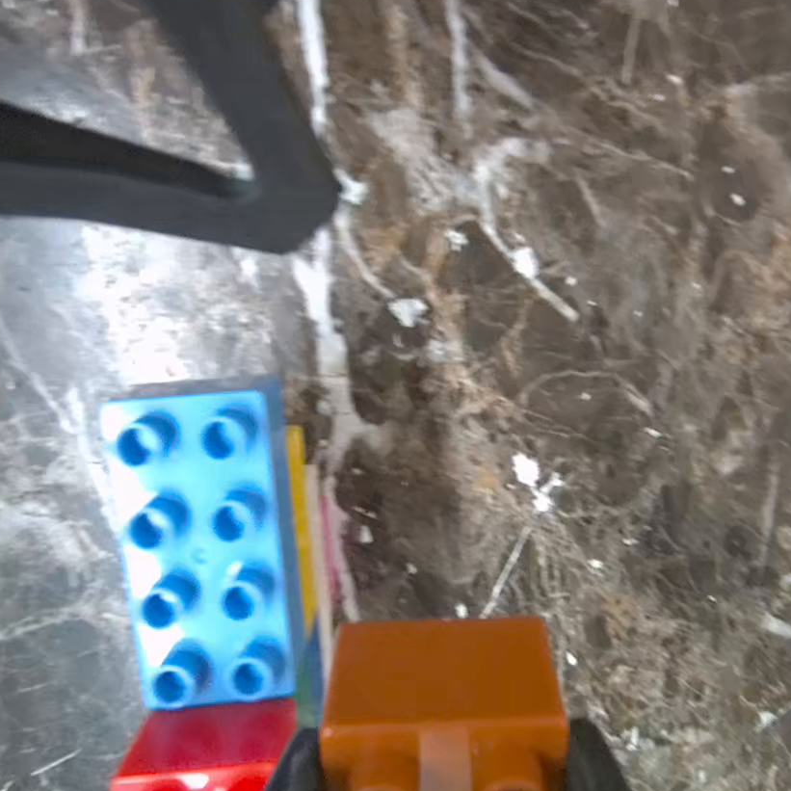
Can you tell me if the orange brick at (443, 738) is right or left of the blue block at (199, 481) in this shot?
Right
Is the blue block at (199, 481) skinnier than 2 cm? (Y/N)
N
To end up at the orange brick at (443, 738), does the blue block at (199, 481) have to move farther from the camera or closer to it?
Closer
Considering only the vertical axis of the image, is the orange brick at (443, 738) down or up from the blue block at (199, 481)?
Down
